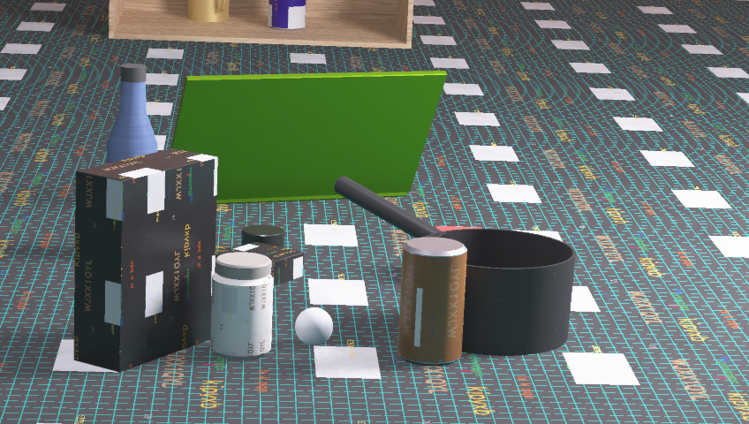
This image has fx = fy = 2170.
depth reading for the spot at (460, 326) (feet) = 7.3
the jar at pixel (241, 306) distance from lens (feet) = 7.2
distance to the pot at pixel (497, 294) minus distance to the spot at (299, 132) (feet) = -1.8
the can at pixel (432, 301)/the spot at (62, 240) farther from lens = spot at (62, 240)
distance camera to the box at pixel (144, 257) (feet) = 7.1
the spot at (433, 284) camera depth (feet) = 7.2
